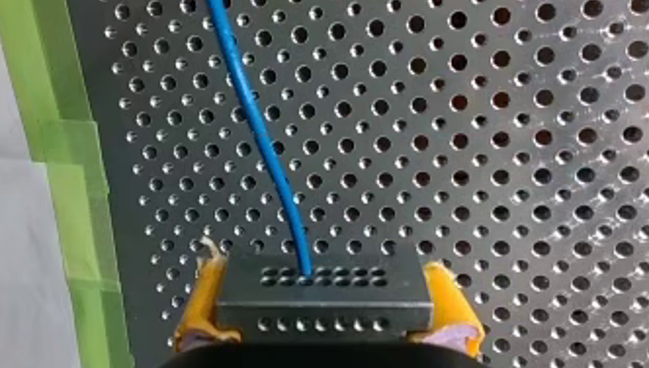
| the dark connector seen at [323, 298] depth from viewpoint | 10.9 centimetres |
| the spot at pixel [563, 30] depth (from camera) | 28.4 centimetres |
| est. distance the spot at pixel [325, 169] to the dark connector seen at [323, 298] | 22.4 centimetres |
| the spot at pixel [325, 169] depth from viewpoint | 33.1 centimetres |
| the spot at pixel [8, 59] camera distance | 35.5 centimetres |
